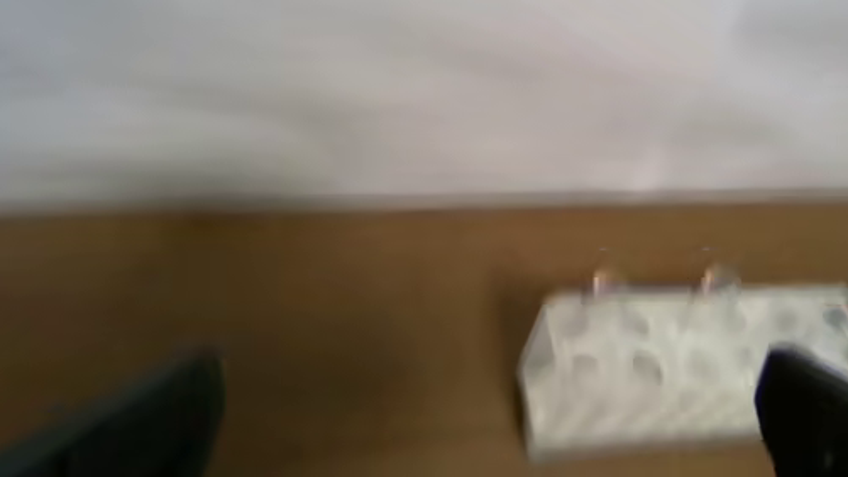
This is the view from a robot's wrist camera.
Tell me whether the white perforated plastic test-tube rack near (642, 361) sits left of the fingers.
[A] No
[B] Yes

A

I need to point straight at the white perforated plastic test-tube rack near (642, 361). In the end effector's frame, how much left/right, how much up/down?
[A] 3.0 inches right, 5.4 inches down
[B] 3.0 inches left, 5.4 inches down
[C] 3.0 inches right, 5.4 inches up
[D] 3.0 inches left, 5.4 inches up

A

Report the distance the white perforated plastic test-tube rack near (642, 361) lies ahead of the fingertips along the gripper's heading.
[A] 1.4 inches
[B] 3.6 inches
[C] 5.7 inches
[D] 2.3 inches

C

